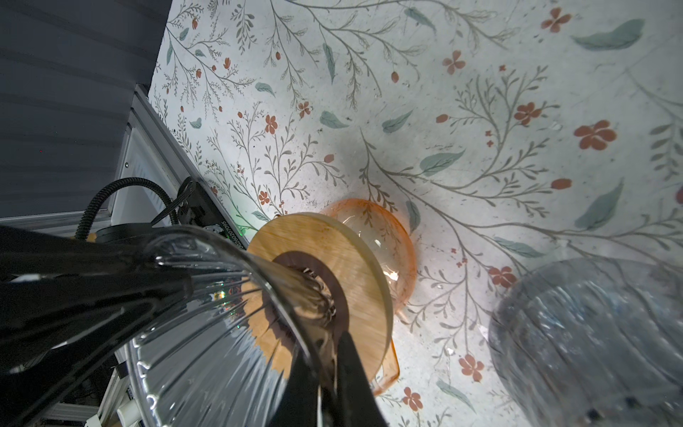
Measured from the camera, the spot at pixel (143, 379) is 11.3 centimetres away.
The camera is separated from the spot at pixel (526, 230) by 16.1 centimetres.
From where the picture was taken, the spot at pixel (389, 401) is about 22.6 centimetres away.
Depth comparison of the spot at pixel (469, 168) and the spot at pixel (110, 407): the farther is the spot at pixel (110, 407).
